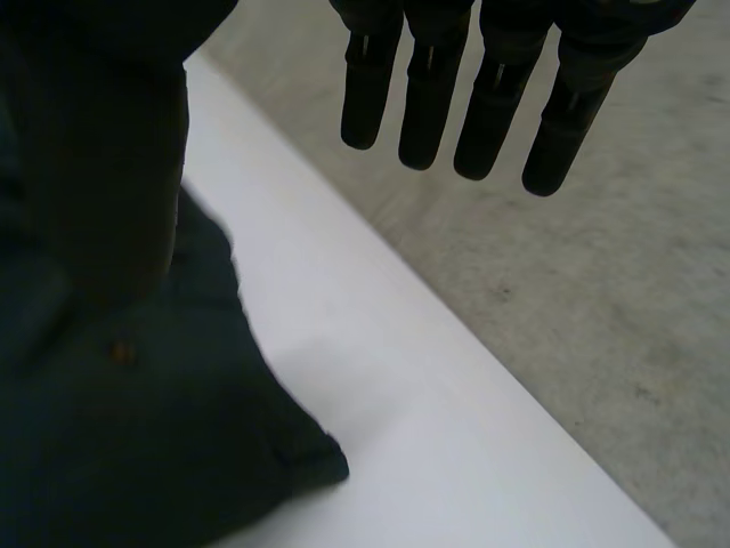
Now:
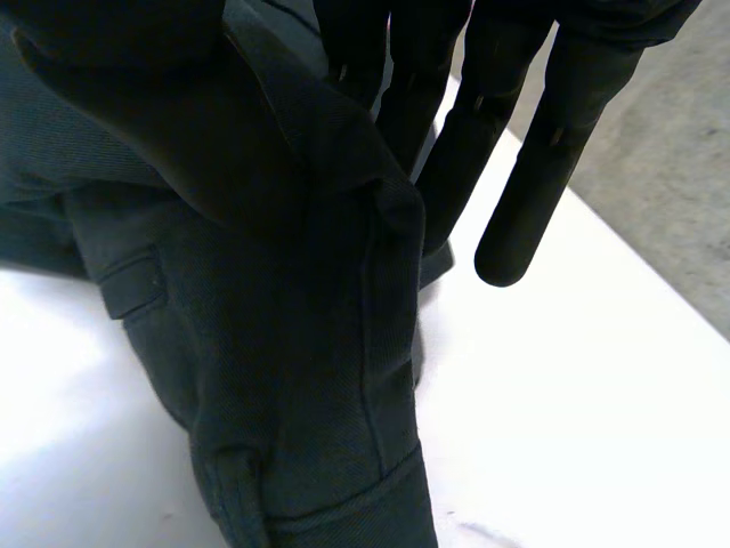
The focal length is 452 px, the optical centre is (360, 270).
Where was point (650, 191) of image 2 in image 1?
[445, 242]
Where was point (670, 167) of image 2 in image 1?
[458, 222]
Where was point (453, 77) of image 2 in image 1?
[282, 133]
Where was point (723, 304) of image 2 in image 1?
[504, 340]
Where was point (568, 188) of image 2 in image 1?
[381, 239]
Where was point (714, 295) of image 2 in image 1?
[497, 332]
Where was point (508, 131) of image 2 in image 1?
[329, 186]
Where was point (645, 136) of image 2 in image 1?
[438, 195]
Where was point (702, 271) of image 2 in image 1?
[487, 312]
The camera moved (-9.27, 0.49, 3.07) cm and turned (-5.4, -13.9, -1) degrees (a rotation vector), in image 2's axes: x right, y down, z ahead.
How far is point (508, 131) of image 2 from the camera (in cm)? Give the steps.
Same point in image 1: (329, 186)
Lens distortion: small
Without the rotation = (329, 186) rotated by (5.4, 13.9, 1) degrees = (442, 140)
Parallax in x = 442 - 508 = -66 px
Pixels from centre = 442 - 360 = 82 px
Depth = (focal length * move right - pixels from centre * move ahead) / parallax = (452 * (-9.27) - 82 * 3.07) / (-66) = (-4190.04 - 251.74) / (-66) = -4441.78 / (-66) = 67.3 cm
